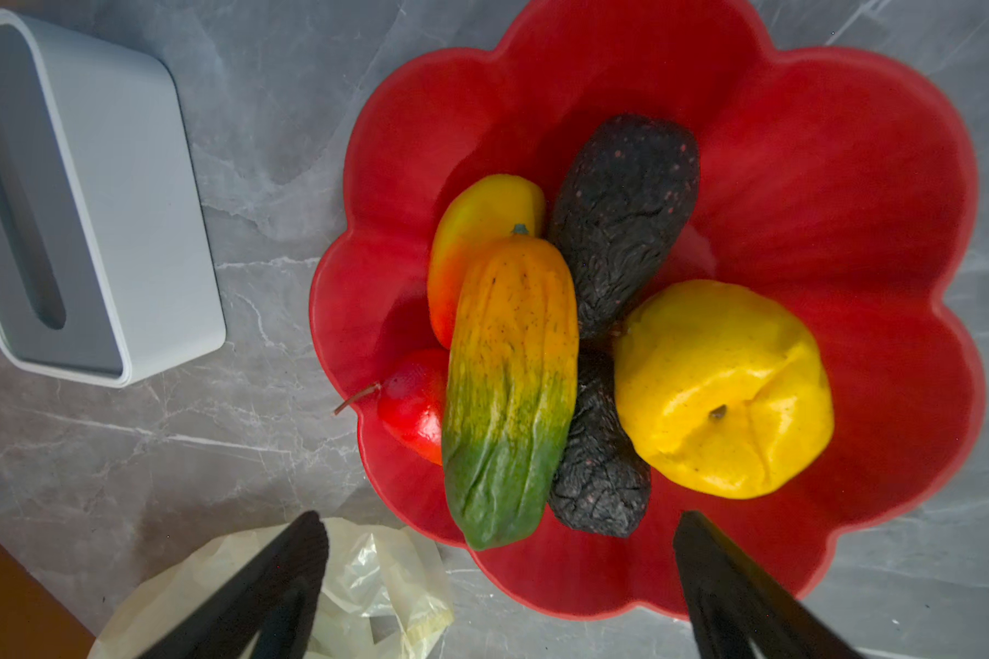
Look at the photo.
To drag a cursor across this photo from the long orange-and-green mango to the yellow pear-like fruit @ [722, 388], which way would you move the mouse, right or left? right
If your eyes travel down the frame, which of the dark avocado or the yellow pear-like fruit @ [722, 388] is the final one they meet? the yellow pear-like fruit
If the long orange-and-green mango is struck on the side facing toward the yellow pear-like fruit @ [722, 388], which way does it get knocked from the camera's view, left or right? left
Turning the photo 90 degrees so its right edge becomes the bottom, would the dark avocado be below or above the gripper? below
